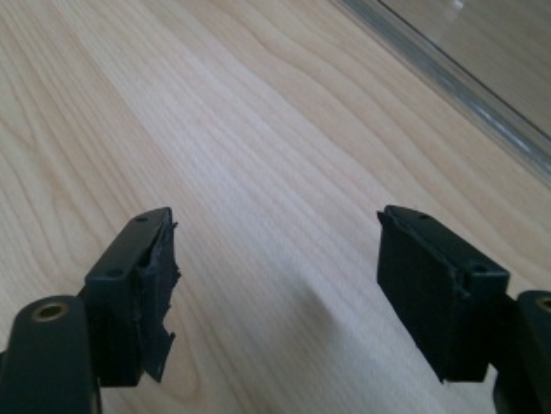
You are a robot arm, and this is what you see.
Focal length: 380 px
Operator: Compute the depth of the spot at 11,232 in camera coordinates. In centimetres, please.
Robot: I'd say 11.6 centimetres.
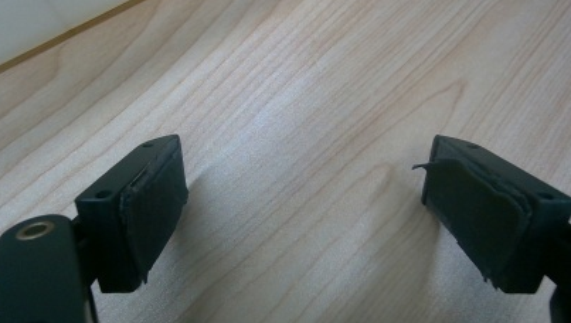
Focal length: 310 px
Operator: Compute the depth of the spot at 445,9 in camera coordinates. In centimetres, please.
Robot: I'd say 13.8 centimetres.
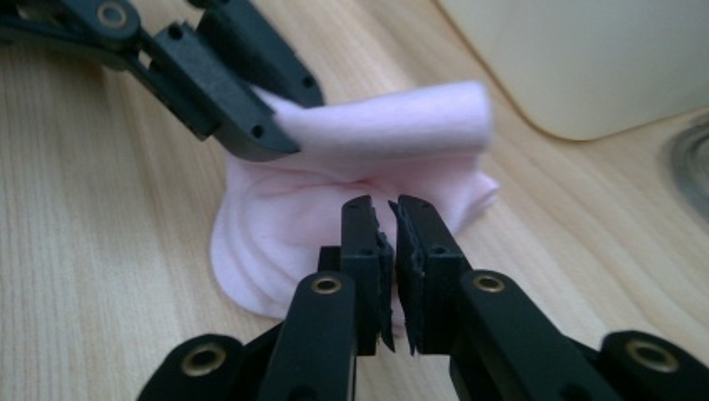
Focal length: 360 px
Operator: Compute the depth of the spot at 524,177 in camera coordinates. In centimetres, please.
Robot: I'd say 15.4 centimetres.
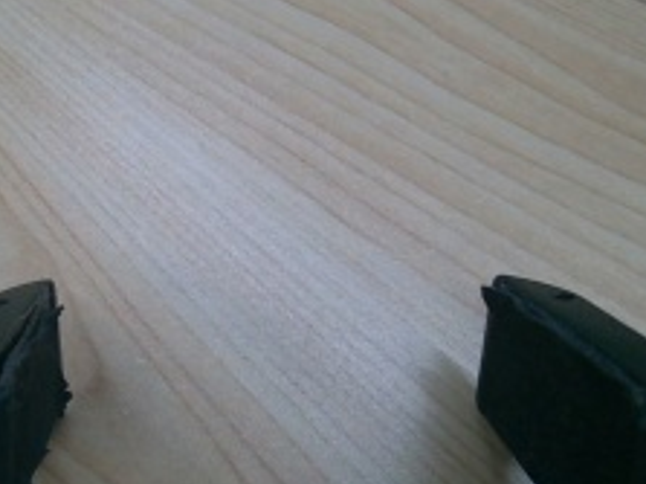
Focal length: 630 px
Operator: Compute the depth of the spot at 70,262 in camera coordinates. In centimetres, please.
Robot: I'd say 11.3 centimetres.
